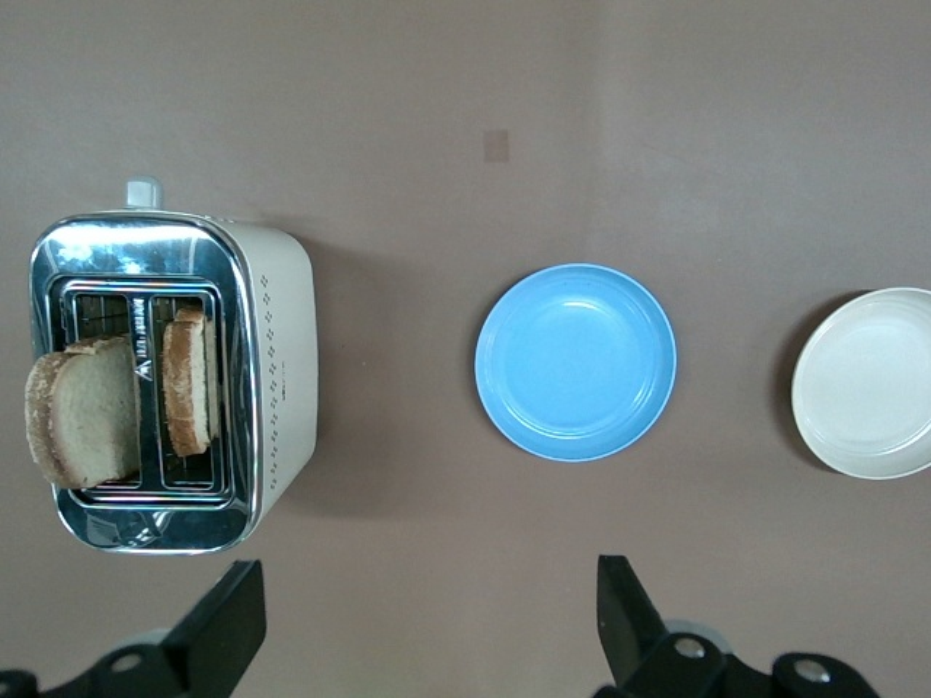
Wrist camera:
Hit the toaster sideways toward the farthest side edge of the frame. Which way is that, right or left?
Right
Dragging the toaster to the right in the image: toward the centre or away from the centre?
Toward the centre
